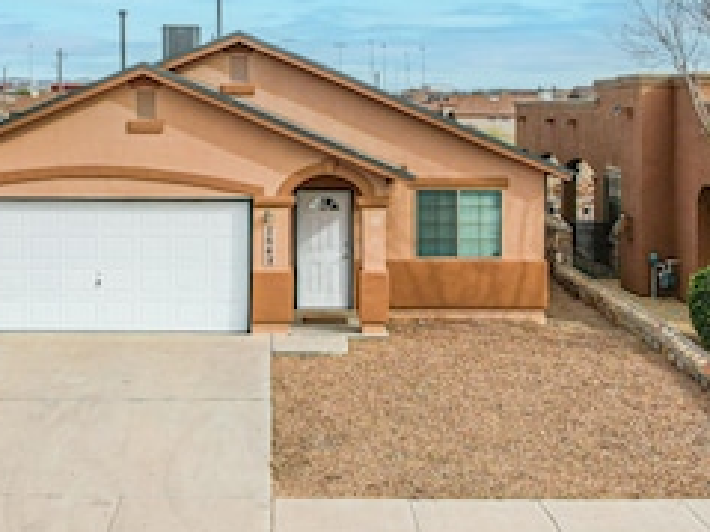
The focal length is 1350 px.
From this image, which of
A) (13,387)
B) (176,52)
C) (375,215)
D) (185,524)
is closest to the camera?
(185,524)

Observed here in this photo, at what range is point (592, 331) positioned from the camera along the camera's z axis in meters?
21.0

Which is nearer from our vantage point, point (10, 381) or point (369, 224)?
point (10, 381)

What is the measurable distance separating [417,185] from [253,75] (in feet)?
11.6

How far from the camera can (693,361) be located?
1752 centimetres

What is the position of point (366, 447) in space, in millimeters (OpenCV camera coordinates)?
(110, 1911, 14466)

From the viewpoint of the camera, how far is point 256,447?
567 inches

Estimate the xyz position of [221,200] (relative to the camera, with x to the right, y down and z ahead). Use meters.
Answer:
(-1.97, -0.96, 19.63)

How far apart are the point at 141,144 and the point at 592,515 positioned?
31.5ft

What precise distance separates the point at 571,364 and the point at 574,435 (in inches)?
129

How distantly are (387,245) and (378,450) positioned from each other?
7685mm

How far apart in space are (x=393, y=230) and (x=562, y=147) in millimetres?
11653

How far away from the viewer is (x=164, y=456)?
46.1 ft

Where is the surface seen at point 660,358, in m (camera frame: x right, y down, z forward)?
(4.09, 1.22, 18.65)

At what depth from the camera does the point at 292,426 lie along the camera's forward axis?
15.2 metres

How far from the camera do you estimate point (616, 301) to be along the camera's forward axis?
73.1ft

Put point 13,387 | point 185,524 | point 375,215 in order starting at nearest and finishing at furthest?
1. point 185,524
2. point 13,387
3. point 375,215

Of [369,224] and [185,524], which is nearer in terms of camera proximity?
[185,524]

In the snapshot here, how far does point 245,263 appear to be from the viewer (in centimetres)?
1961

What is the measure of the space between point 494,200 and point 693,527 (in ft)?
33.7

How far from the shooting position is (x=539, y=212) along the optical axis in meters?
21.8

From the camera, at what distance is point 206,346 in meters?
18.7

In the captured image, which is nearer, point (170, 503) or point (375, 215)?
point (170, 503)
